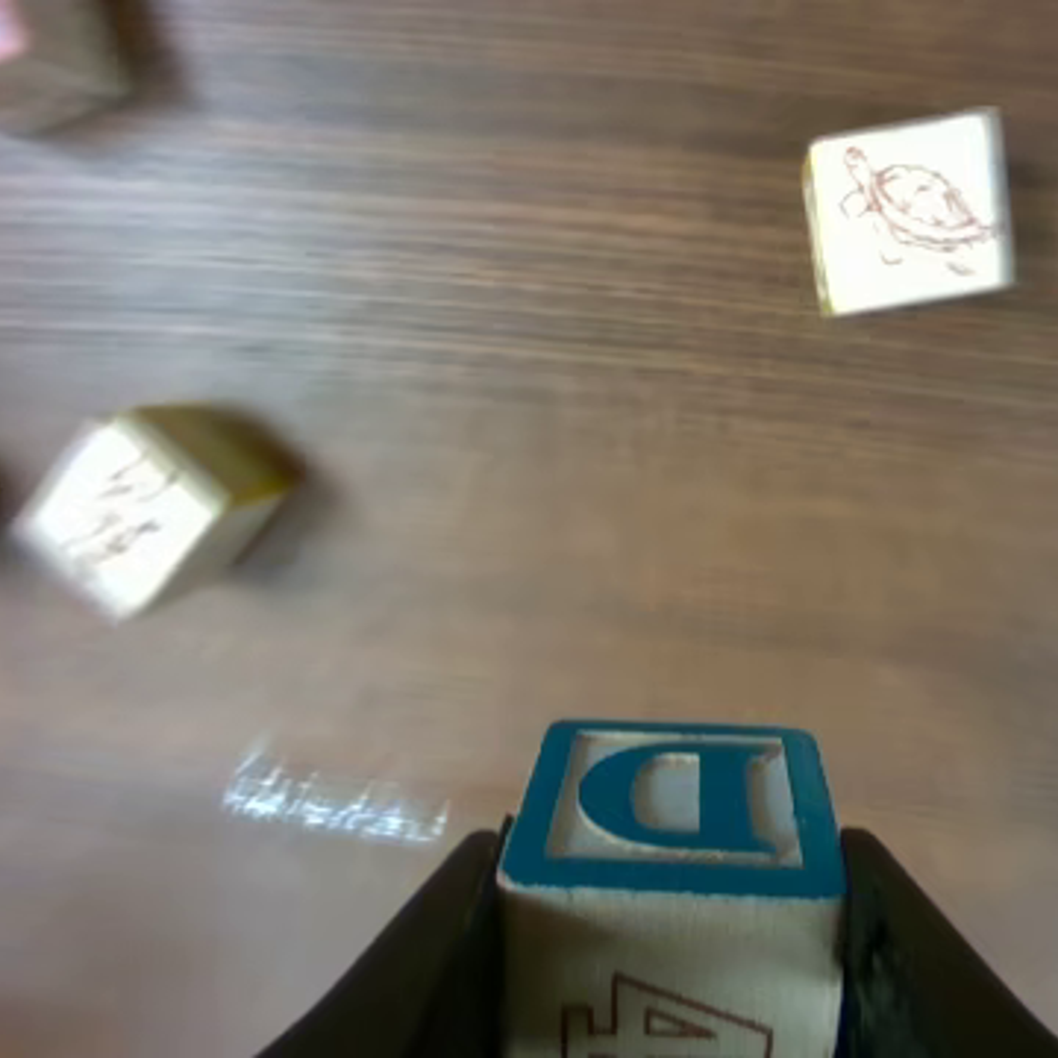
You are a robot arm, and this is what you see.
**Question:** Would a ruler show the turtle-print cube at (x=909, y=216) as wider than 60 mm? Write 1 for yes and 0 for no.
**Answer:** 0

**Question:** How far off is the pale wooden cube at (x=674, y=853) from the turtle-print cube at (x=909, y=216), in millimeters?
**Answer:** About 132 mm

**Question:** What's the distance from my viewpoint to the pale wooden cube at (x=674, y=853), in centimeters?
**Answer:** About 7.9 cm

